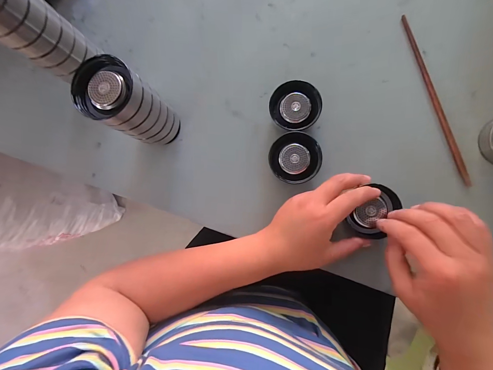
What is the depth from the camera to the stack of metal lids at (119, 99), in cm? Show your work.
Edges: (81, 63), (167, 144)
True size across the view ≈ 14.9 cm
Apparent size = √((167 - 81)² + (144 - 63)²) = 118 px
Focal length ≈ 240 px
Depth = focal length × true size / apparent size = 240 × 14.9 / 118 = 30.3 cm
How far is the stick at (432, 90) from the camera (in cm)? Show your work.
Edges: (402, 15), (469, 186)
True size across the view ≈ 24.8 cm
Apparent size = √((469 - 402)² + (186 - 15)²) = 184 px
Depth = focal length × true size / apparent size = 240 × 24.8 / 184 = 32.3 cm
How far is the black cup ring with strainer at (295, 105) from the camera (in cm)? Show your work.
Edges: (268, 105), (322, 105)
True size across the view ≈ 7.4 cm
Apparent size = 322 - 268 = 54 px
Depth = focal length × true size / apparent size = 240 × 7.4 / 54 = 32.9 cm
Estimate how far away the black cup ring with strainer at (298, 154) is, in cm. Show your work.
Edges: (268, 157), (322, 157)
True size across the view ≈ 7.5 cm
Apparent size = 322 - 268 = 54 px
Depth = focal length × true size / apparent size = 240 × 7.5 / 54 = 33.3 cm
